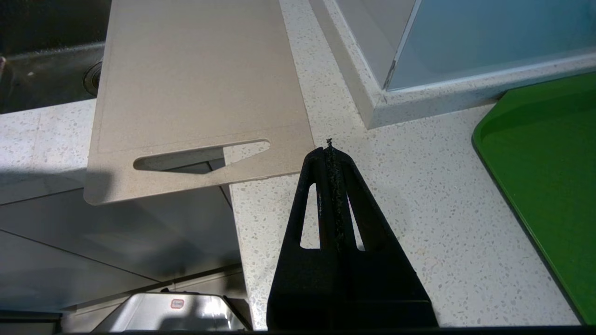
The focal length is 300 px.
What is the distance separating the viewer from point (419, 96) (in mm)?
344

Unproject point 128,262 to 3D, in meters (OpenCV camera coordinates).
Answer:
(-0.419, 0.228, 0.735)

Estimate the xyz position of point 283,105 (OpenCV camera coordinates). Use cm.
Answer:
(-1.9, -8.0, 37.8)

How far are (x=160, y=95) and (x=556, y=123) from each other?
0.51 meters

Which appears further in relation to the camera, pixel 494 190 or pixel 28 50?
pixel 28 50

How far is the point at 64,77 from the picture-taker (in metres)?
0.67

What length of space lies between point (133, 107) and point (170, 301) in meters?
0.66

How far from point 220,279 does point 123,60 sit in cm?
92.3

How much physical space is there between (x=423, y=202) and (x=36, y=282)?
0.85m

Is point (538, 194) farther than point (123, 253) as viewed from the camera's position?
No

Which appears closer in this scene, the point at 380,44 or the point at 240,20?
the point at 380,44

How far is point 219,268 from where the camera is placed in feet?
3.54

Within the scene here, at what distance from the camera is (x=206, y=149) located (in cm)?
35.0

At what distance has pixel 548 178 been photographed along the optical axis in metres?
0.35

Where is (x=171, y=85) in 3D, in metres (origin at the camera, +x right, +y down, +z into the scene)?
(-0.166, -0.109, 0.390)

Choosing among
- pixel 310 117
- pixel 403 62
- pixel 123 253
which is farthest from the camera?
pixel 123 253

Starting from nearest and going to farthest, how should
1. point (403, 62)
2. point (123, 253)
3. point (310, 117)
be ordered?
point (403, 62) < point (310, 117) < point (123, 253)

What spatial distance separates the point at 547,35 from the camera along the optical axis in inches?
12.74

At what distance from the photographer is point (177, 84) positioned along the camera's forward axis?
0.39 meters

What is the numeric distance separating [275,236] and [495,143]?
29.3 centimetres

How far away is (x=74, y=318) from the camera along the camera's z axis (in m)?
1.05

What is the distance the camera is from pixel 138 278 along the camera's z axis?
0.89m

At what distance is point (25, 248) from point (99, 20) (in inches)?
19.57
